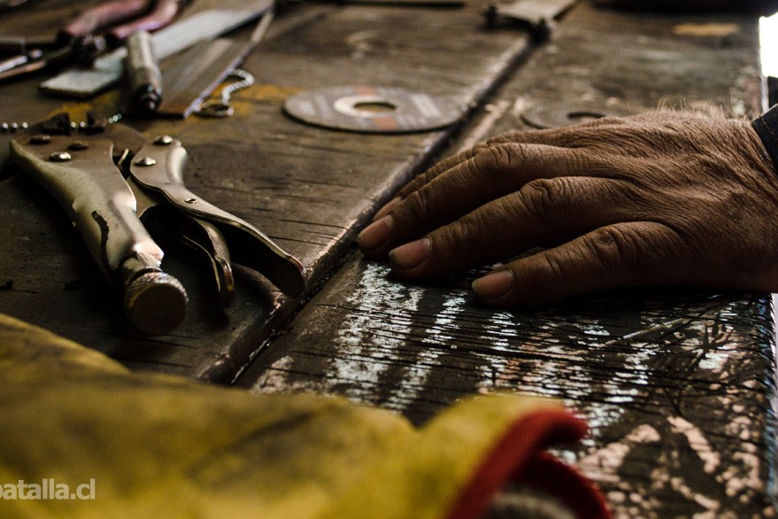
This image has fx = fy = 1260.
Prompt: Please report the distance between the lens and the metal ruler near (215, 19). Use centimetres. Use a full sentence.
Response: The distance from the camera to the metal ruler near (215, 19) is 102.1 cm.

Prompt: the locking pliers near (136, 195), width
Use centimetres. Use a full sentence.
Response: The span of the locking pliers near (136, 195) from edge to edge is 6.8 cm.

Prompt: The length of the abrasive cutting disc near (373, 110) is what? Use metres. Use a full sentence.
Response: The maximum extent of the abrasive cutting disc near (373, 110) is roughly 0.115 m.

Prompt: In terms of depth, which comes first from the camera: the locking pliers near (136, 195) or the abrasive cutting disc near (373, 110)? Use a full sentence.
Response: Comparing the locking pliers near (136, 195) and the abrasive cutting disc near (373, 110), the smaller distance from the camera belongs to the locking pliers.

